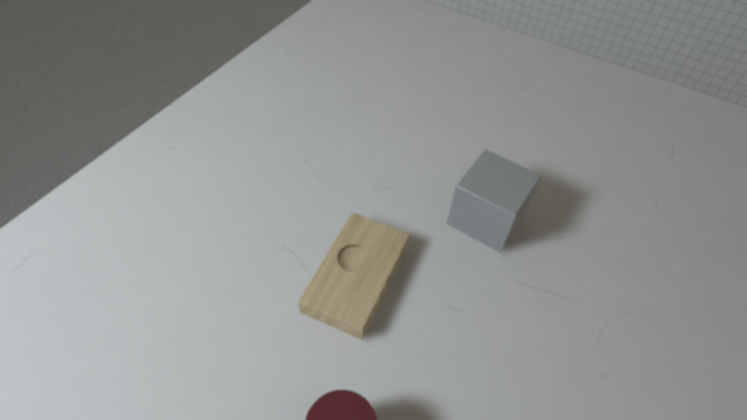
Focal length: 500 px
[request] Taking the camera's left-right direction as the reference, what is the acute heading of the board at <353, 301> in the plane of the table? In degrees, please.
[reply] approx. 66°
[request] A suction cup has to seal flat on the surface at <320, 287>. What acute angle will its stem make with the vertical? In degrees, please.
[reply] approx. 0°
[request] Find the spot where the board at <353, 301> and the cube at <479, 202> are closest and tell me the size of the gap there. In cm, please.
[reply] approx. 3.1 centimetres
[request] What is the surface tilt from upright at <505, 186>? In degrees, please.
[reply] approx. 90°
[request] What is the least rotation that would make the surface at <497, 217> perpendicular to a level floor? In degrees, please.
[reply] approx. 0°
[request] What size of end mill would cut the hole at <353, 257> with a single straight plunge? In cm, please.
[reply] approx. 1.9 centimetres
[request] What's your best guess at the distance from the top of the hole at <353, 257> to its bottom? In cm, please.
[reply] approx. 0.3 centimetres
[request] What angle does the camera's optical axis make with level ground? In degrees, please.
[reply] approx. 51°
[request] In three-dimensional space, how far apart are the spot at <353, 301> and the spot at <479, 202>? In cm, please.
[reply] approx. 9.3 centimetres
